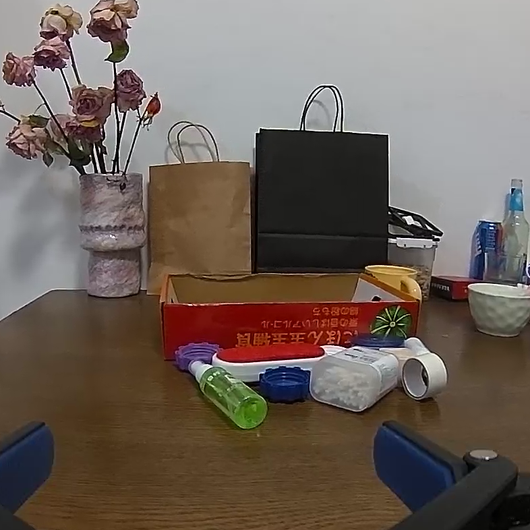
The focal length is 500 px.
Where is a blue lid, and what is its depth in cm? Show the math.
Location: (286, 385)
Edge pixels: (258, 384), (309, 384)
Span in the image = 309 - 258 = 51 px
True span ≈ 5.0 cm
Distance from the camera = focal length * true span / span in the image = 500 * 5.0 / 51 = 49.0 cm
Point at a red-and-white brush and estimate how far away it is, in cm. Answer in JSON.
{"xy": [266, 358], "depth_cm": 52.9}
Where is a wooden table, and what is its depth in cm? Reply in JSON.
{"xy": [97, 412], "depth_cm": 46.2}
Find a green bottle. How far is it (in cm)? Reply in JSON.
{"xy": [228, 396], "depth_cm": 44.4}
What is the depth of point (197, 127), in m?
1.01
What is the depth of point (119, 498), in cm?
32.5
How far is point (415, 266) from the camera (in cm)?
95.0
